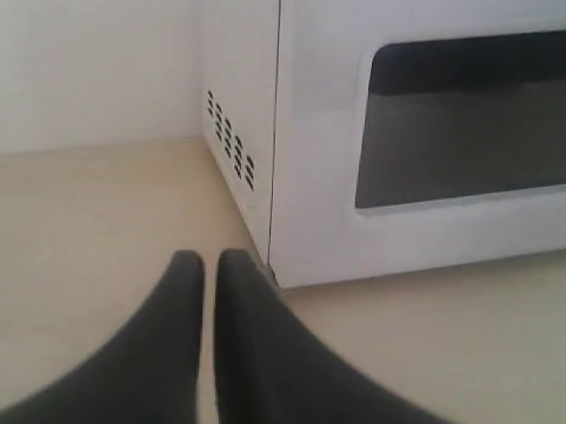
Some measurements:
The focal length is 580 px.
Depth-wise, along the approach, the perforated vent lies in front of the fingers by 366 mm.
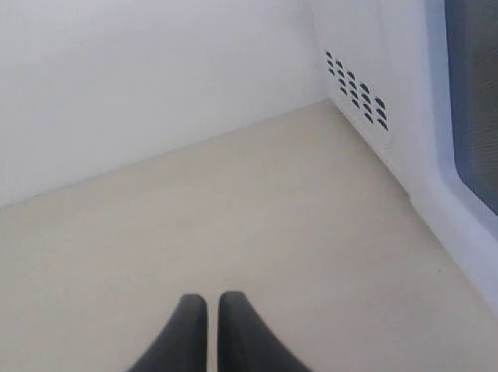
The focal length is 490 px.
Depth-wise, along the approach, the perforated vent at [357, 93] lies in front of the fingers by 355 mm.
